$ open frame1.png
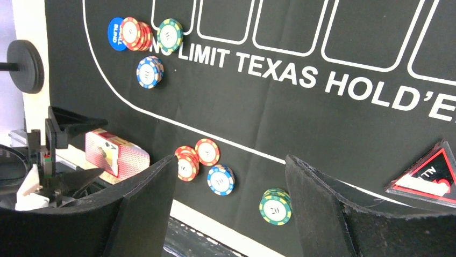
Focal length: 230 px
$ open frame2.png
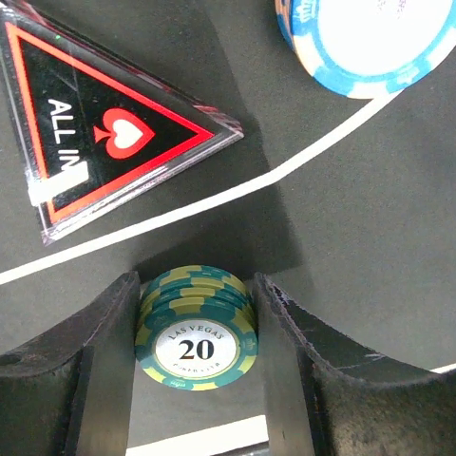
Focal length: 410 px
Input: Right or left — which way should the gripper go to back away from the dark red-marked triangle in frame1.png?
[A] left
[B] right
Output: A
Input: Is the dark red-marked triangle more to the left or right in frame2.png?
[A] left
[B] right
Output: A
